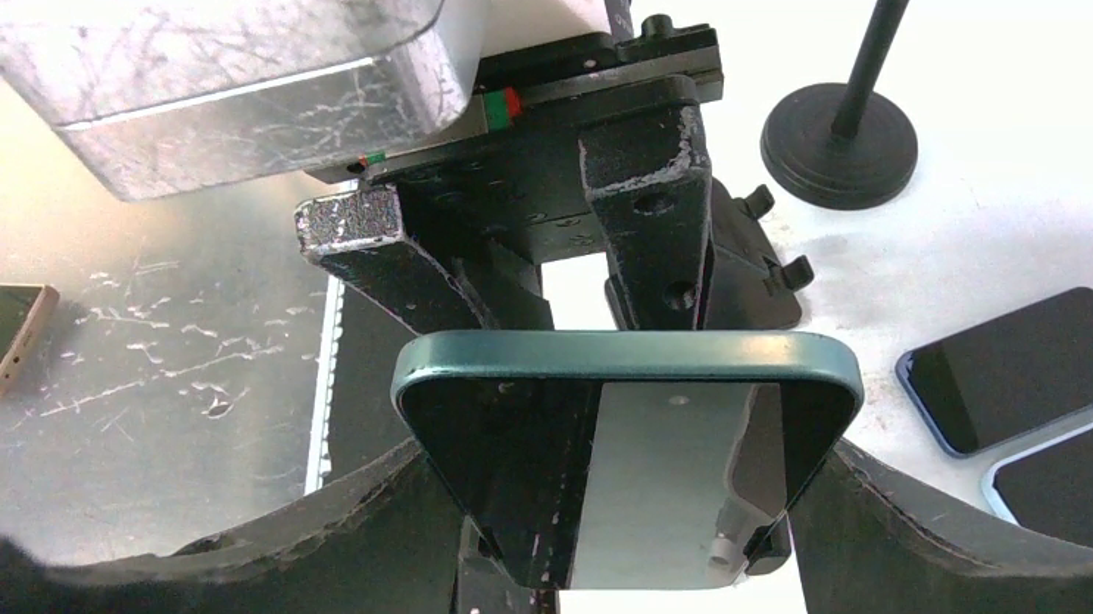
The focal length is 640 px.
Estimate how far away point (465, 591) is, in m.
0.337
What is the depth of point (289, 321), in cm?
40.9
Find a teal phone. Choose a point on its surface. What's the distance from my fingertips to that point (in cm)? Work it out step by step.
Where the fingertips would meet: at (625, 426), depth ≈ 14.9 cm
Teal phone: at (625, 445), depth ≈ 10.0 cm
Forward = object depth − fingertip depth = 10.0 − 14.9 = -4.9 cm
Right of the fingertips ≈ 0.0 cm
Down from the fingertips ≈ -0.3 cm
Distance = √(forward² + right² + down²) = √((-4.9)² + 0.0² + (-0.3)²) = 4.9 cm
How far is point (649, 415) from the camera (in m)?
0.093
